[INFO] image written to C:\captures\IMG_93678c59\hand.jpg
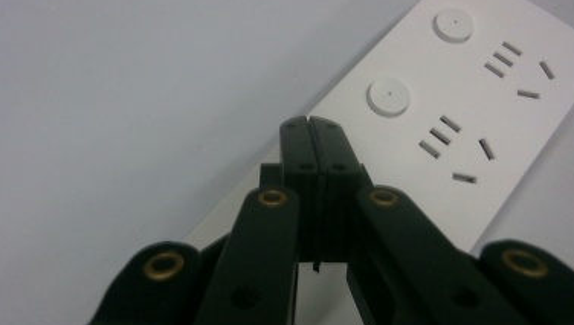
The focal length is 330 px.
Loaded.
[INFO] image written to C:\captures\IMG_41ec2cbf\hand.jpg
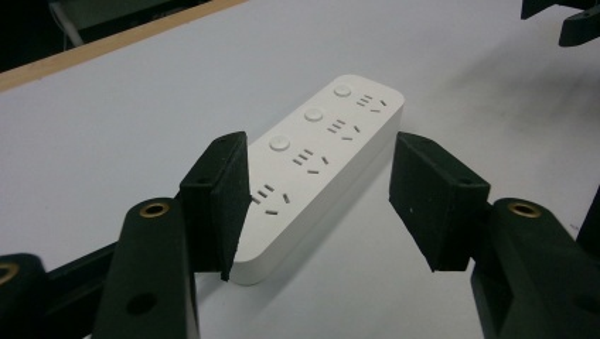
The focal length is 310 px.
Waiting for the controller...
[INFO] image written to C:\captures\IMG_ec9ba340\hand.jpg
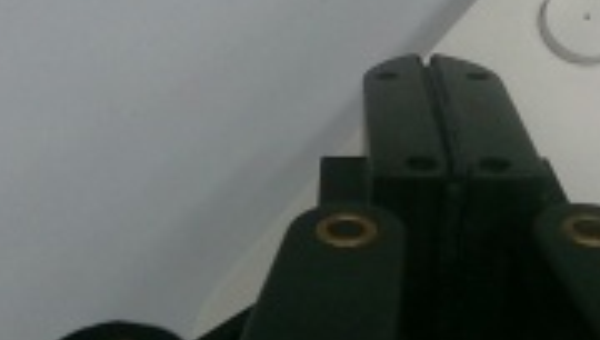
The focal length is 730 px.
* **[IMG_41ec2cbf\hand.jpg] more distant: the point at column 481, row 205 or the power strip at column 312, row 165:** the power strip at column 312, row 165
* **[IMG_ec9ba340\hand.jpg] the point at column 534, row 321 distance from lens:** 0.075 metres
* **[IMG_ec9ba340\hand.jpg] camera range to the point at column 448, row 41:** 0.122 metres
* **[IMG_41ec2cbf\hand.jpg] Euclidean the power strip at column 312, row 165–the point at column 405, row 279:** 0.095 metres
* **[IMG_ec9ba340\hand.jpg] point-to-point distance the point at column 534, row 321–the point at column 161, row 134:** 0.096 metres
